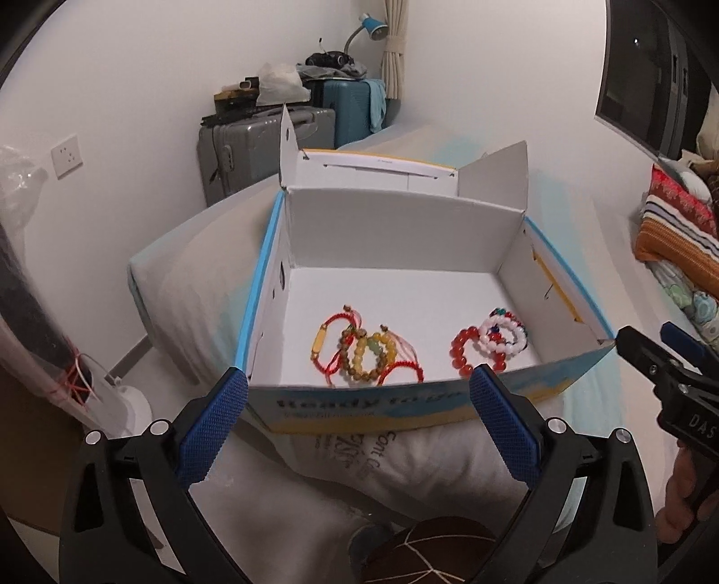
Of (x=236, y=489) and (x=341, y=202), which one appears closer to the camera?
(x=341, y=202)

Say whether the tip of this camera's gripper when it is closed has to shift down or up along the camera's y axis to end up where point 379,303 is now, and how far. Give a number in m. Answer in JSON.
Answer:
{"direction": "up", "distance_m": 0.025}

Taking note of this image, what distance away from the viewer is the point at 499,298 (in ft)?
1.234

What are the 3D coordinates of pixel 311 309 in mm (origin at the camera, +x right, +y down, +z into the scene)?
(-55, 17, 330)

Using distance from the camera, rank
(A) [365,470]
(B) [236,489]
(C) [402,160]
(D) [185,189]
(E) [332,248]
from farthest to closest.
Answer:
(D) [185,189]
(B) [236,489]
(C) [402,160]
(E) [332,248]
(A) [365,470]

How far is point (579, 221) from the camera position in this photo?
721mm

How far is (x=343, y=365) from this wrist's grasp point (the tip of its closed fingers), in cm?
15.0

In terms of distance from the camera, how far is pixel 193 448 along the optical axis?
0.060 m

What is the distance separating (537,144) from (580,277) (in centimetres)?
89.9

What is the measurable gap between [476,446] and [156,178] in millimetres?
991

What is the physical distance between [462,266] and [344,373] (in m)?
0.250

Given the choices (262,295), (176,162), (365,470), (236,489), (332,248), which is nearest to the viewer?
(262,295)

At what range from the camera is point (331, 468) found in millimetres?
339

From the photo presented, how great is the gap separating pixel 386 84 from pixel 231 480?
1633 mm

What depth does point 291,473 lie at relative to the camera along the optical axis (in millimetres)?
631

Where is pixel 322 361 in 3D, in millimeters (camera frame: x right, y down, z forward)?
(-36, 70, 284)

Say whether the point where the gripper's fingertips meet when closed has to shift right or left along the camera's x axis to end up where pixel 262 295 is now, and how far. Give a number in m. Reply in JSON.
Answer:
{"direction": "left", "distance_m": 0.070}

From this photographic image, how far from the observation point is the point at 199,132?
67.0 centimetres

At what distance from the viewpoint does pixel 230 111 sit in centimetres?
64.4

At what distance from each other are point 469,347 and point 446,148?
97.9cm

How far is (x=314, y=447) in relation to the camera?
300 mm

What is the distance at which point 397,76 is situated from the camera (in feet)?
3.212

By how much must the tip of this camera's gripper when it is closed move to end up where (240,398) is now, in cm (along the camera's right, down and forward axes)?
(-4.6, 0.6, -3.3)

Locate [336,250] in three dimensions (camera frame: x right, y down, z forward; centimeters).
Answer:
(-2.7, -5.9, 36.4)

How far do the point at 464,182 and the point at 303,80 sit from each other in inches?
30.77

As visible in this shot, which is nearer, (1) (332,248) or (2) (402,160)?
(1) (332,248)

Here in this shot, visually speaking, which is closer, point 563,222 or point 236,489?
point 236,489
